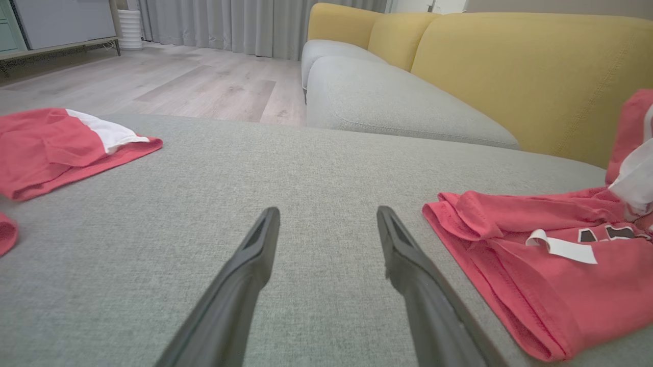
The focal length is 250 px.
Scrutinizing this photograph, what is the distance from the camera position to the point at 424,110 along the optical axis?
67.3 centimetres

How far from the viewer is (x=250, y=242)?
85 mm

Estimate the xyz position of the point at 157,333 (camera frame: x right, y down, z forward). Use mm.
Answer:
(-91, 74, 130)

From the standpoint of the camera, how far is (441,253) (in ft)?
0.655

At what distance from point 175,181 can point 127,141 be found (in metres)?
0.085

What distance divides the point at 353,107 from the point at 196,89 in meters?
1.512

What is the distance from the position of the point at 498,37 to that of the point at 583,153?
1.666 ft

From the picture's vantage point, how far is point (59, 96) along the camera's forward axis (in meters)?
1.289

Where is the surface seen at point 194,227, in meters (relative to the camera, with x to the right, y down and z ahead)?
(-0.100, 0.024, 0.187)

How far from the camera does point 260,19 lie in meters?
3.034

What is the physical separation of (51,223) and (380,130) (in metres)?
0.562

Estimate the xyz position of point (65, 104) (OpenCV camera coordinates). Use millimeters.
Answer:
(-1345, -466, 1210)

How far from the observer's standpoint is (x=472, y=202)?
205 mm

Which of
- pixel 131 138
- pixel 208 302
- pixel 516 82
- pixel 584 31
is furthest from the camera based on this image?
pixel 516 82

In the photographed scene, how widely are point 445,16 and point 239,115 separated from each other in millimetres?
1249

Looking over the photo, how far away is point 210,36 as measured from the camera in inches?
122.22

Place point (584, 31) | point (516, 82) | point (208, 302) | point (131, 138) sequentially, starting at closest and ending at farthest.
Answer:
point (208, 302), point (131, 138), point (584, 31), point (516, 82)

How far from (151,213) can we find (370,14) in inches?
114.43

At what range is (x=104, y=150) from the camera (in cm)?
24.8

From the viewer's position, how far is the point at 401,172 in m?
0.296

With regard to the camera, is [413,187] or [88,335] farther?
[413,187]

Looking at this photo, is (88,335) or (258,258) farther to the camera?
(88,335)

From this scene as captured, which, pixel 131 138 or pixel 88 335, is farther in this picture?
pixel 131 138
